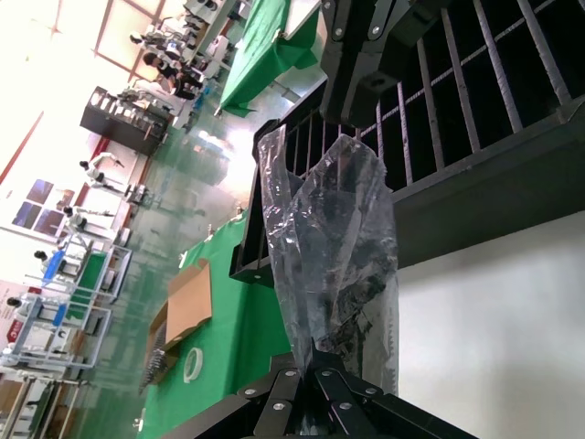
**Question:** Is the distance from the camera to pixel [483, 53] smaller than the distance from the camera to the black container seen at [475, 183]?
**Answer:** Nope

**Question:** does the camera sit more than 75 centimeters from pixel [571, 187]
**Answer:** Nope

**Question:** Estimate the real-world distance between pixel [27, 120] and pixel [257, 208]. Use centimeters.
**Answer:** About 841.9 centimeters

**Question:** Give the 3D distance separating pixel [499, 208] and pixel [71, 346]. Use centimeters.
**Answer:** About 720.3 centimeters

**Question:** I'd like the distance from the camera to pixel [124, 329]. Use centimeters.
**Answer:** About 503.3 centimeters

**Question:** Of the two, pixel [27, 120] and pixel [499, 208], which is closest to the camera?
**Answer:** Pixel [499, 208]

